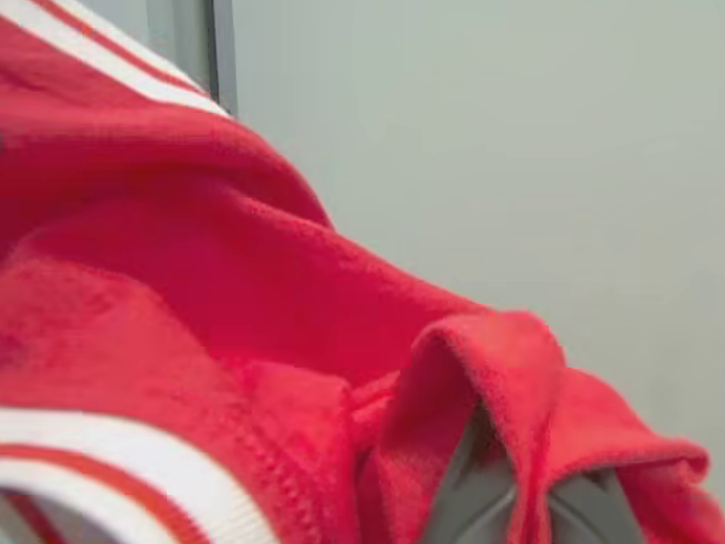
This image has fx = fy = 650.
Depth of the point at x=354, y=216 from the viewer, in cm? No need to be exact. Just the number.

72

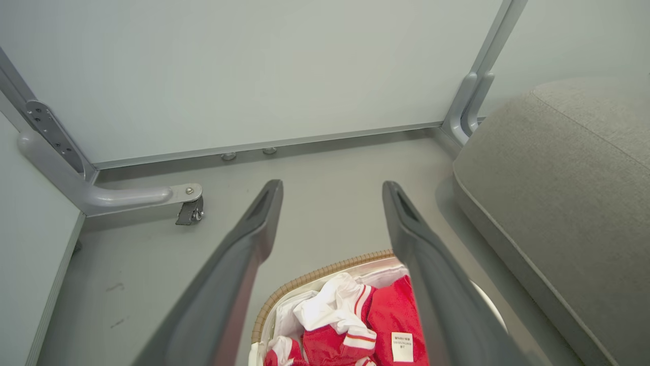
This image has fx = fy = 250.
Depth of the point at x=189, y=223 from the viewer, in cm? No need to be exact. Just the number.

49

